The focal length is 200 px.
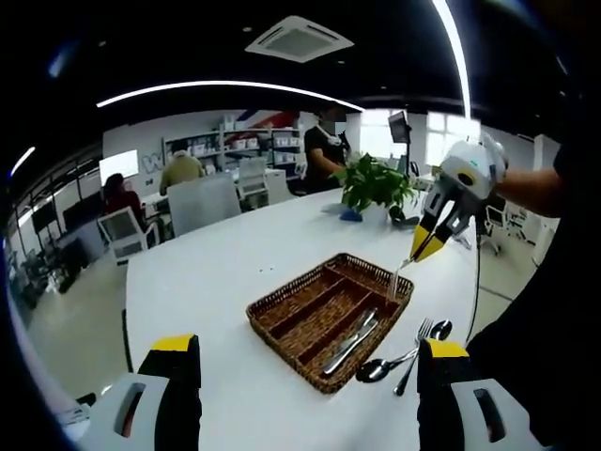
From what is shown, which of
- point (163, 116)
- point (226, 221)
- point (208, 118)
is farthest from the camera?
point (208, 118)

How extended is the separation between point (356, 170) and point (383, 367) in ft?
2.528

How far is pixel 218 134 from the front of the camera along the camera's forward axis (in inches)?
160.70

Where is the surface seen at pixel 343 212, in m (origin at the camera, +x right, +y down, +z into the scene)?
(0.166, -0.158, 1.024)

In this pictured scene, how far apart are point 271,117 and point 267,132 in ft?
2.224

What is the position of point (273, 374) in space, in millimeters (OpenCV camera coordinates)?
(-71, 246, 308)

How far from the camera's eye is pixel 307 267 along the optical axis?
63.1cm

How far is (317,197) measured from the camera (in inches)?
55.88

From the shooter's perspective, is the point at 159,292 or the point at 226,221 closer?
the point at 159,292

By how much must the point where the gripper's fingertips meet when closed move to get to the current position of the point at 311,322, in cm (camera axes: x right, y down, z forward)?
(0.2, 13.0, 29.9)

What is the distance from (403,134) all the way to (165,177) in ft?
8.629

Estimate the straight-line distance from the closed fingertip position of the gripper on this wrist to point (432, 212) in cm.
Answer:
22.4

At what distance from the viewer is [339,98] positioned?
14.394 feet

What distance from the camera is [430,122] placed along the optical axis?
12.623ft

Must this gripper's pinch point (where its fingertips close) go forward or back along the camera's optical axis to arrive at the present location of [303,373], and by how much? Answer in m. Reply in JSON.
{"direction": "forward", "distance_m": 0.162}

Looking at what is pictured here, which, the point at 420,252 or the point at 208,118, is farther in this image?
the point at 208,118

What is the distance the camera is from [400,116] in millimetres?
1658

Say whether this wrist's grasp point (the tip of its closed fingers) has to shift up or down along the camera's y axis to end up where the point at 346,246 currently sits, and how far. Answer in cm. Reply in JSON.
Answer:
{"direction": "up", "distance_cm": 3.6}

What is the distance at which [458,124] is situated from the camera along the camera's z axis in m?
3.287

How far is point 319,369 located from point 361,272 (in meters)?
0.328

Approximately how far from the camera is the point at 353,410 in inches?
9.44

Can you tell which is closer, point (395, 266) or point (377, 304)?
point (377, 304)

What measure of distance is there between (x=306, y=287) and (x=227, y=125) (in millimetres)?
5248

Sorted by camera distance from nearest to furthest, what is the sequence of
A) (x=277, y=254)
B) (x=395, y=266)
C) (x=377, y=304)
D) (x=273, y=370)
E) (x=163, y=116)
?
(x=273, y=370) → (x=377, y=304) → (x=395, y=266) → (x=277, y=254) → (x=163, y=116)

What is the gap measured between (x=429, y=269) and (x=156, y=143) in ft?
17.471

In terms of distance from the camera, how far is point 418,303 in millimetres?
461

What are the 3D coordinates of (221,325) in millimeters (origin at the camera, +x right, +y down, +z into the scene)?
(-214, 195, 406)
